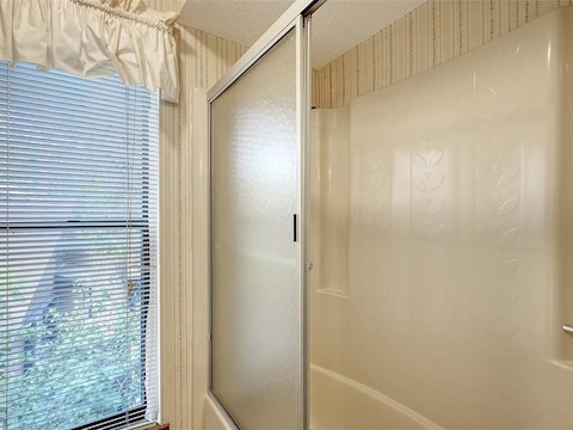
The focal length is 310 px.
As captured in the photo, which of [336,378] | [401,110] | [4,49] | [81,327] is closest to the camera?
[4,49]

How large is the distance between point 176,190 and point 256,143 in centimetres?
54

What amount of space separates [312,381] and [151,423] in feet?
2.93

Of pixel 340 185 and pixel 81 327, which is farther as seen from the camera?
pixel 340 185

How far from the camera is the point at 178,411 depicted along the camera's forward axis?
1.39m

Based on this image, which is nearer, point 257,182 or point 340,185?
point 257,182

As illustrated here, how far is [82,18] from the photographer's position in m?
1.13

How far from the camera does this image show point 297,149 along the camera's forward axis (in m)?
0.83

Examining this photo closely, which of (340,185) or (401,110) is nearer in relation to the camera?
(401,110)

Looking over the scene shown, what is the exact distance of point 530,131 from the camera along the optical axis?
3.49 feet

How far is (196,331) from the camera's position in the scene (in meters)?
1.43

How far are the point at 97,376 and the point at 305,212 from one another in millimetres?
1130

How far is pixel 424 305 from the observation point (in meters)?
1.39

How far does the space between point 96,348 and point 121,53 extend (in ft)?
3.90

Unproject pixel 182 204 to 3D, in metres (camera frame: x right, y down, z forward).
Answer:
(-0.49, -0.05, 1.42)

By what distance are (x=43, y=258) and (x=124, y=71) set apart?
2.58 ft

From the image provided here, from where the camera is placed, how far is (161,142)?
137 centimetres

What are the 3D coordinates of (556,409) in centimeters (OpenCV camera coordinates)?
(88, 63, 101)

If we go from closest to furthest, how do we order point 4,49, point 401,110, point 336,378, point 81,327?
point 4,49
point 81,327
point 401,110
point 336,378

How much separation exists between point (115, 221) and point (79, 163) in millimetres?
264

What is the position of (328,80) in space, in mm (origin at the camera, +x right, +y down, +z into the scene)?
(256, -822, 1875)

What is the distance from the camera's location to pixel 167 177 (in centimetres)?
138

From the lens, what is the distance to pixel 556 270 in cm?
102
